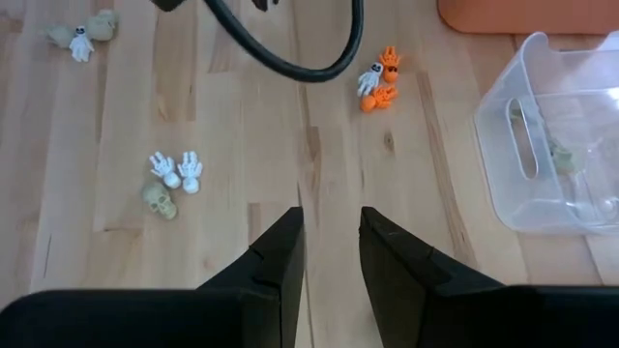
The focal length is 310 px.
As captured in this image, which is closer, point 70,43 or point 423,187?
point 423,187

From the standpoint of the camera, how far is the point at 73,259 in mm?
254

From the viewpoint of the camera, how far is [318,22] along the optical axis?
31.4cm

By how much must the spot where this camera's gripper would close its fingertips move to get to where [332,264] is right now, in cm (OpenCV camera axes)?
(0.9, 5.5, 14.2)

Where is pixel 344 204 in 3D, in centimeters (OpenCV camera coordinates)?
(3.1, 2.7, 26.4)

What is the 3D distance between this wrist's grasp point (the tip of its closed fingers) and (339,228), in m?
0.153

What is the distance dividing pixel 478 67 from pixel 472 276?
29.5cm

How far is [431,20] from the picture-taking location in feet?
1.027

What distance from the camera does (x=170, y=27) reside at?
0.315 meters

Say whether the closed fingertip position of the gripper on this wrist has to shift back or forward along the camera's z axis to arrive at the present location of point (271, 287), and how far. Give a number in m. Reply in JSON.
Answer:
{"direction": "back", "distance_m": 0.051}

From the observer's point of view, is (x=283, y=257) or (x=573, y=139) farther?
(x=573, y=139)

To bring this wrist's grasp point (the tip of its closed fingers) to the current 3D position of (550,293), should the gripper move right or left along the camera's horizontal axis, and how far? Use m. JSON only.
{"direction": "right", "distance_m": 0.017}

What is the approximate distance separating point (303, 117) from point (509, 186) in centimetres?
17.5

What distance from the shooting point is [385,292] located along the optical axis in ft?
0.264

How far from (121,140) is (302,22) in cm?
20.6

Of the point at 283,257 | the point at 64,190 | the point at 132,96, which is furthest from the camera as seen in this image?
the point at 132,96

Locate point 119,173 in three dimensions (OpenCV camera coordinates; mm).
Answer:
(-165, 1, 273)

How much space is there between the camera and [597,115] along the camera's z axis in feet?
0.923

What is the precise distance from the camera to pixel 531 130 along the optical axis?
20.2cm

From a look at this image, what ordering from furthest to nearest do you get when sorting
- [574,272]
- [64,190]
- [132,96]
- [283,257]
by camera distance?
[132,96] > [64,190] > [574,272] > [283,257]

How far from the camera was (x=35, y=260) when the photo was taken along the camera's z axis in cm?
25.4

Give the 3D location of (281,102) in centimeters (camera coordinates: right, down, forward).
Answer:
(-2.4, -6.4, 29.0)

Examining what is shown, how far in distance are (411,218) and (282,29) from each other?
0.218 metres

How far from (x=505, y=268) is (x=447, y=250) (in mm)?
47

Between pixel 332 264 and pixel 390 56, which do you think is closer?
pixel 332 264

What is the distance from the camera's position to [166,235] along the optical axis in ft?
0.848

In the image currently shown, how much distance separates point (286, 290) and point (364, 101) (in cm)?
23.8
